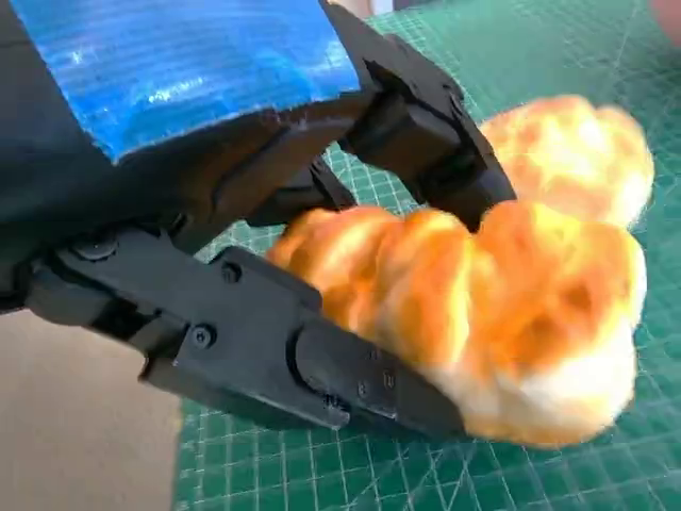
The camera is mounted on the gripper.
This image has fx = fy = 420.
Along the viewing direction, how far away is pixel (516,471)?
approx. 12.6 cm
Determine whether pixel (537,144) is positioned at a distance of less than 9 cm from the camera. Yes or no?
no
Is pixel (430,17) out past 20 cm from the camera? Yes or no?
yes
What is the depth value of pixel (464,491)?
approx. 12.5 cm
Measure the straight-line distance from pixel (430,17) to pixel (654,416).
approx. 35.0 cm
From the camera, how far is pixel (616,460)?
approx. 12.4 cm
